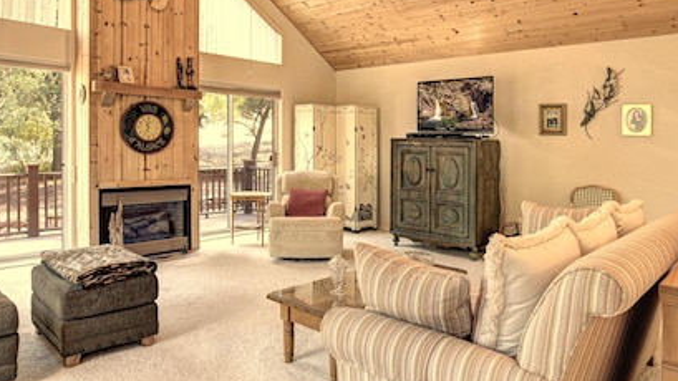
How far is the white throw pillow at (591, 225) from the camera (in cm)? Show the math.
Endpoints: (571, 227), (614, 205)
Real size: about 20.9 cm
Size in pixels = sqrt((614 - 571)^2 + (227 - 205)^2) = 48 px
Focal length: about 510 px
Depth = focal length * real size / size in pixels = 510 * 20.9 / 48 = 222.1 cm
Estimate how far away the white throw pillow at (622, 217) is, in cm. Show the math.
Endpoints: (611, 201), (623, 235)
Real size: about 18.8 cm
Size in pixels = sqrt((623 - 611)^2 + (235 - 201)^2) = 36 px
Depth = focal length * real size / size in pixels = 510 * 18.8 / 36 = 266.3 cm
